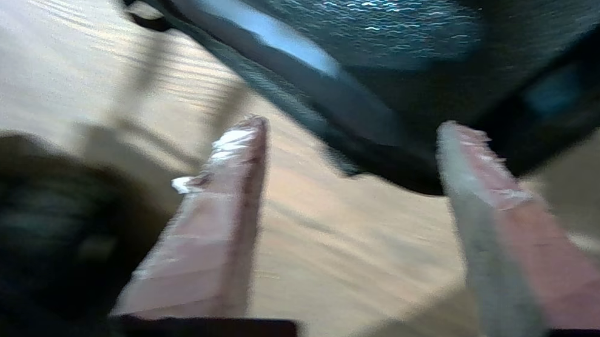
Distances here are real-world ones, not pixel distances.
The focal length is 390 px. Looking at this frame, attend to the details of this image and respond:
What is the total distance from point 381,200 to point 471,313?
192 millimetres

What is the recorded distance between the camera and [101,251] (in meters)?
0.452

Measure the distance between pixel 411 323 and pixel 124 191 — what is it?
0.402 meters

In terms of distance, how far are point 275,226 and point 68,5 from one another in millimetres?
314

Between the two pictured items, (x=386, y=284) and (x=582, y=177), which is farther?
(x=386, y=284)

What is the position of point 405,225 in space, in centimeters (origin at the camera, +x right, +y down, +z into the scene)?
(11.3, 6.1, 41.5)

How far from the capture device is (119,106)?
1.438ft

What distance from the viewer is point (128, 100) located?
429mm

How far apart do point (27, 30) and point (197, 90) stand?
0.638 feet

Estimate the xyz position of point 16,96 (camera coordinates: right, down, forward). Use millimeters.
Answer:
(-336, -86, 474)

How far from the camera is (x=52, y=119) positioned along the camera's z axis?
47.9cm

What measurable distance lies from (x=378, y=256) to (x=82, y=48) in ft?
1.278

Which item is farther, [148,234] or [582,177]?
[148,234]

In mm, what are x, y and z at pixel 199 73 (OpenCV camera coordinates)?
(-98, -94, 386)

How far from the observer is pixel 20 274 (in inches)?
14.79

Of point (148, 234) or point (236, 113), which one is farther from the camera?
point (148, 234)

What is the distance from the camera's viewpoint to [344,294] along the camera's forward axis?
502mm

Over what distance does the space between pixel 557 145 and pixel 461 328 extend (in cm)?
38.2

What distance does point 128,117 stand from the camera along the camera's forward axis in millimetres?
443

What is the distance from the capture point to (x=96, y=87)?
43.2cm

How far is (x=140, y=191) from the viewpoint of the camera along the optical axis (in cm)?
50.4
